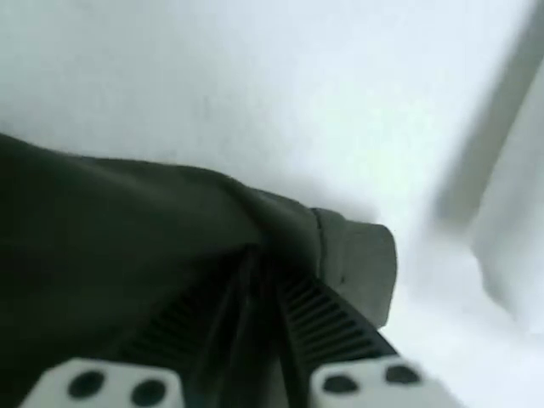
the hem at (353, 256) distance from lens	11.6 centimeters
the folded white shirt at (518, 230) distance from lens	9.7 centimeters
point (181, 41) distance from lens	10.5 centimeters
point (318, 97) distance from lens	11.0 centimeters
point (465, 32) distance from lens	10.7 centimeters
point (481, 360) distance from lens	13.3 centimeters
